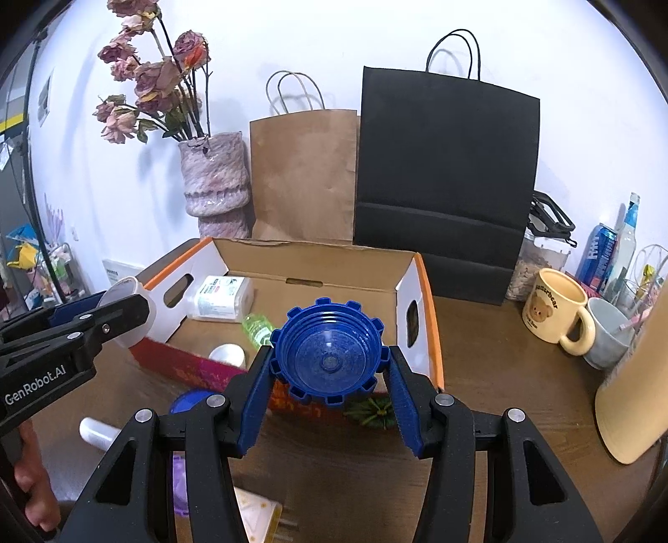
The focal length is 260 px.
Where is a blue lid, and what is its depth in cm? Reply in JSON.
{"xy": [330, 351], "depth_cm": 12.0}
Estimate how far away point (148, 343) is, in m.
0.195
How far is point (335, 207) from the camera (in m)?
0.393
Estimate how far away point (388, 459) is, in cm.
17.1
